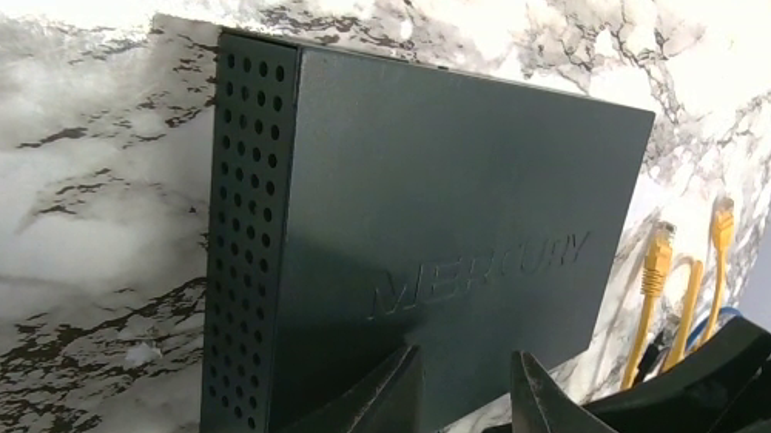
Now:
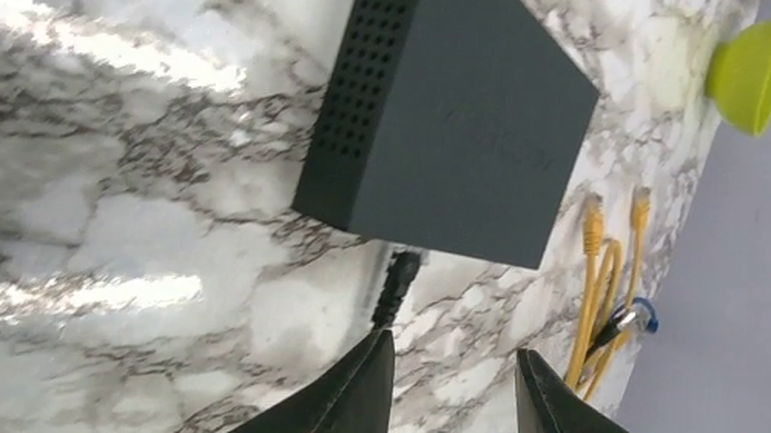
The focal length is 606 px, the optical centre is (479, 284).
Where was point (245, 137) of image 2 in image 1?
[149, 351]
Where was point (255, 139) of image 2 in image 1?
[165, 347]
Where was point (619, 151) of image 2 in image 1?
[696, 162]
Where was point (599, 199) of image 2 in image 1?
[669, 228]
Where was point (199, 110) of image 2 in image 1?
[61, 348]
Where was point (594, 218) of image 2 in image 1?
[659, 252]
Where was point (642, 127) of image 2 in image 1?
[724, 125]
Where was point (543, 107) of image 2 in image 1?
[590, 181]
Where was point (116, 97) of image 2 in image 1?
out of view
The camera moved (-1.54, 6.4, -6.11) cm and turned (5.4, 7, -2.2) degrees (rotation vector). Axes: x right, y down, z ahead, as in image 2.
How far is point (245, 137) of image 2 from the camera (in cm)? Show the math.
In image 1: (149, 351)
Lens distortion: small
Without the rotation = (149, 351) rotated by (-5.4, -7, 2.2) degrees = (36, 402)
Shift in y = 402 − 137 = 265 px
Pixels from centre = 402 − 284 = 118 px
Depth = (focal length × move down − pixels from centre × move ahead) ÷ shift = (606 × 6.4 − 118 × (-6.11)) ÷ 265 = (3878.4 − (-720.98)) ÷ 265 = 4599.38 ÷ 265 = 17.4 cm
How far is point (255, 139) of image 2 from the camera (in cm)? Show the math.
In image 1: (165, 347)
Lens distortion: small
Without the rotation = (165, 347) rotated by (-5.4, -7, 2.2) degrees = (55, 398)
Shift in y = 398 − 139 = 259 px
Pixels from centre = 398 − 284 = 114 px
Depth = (focal length × move down − pixels from centre × move ahead) ÷ shift = (606 × 6.4 − 114 × (-6.11)) ÷ 259 = (3878.4 − (-696.54)) ÷ 259 = 4574.94 ÷ 259 = 17.7 cm
